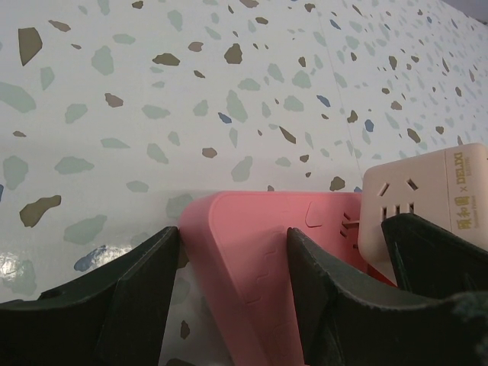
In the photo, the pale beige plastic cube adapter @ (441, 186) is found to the right of the gripper.
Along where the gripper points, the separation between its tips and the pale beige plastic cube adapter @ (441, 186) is 0.6 cm.
